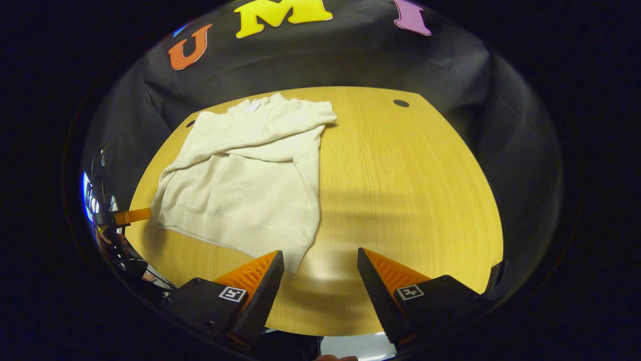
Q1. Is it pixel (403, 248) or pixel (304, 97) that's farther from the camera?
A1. pixel (304, 97)

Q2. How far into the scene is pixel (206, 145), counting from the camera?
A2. 320 millimetres

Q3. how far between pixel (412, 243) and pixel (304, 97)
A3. 538 millimetres

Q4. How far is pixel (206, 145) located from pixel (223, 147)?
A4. 77 millimetres

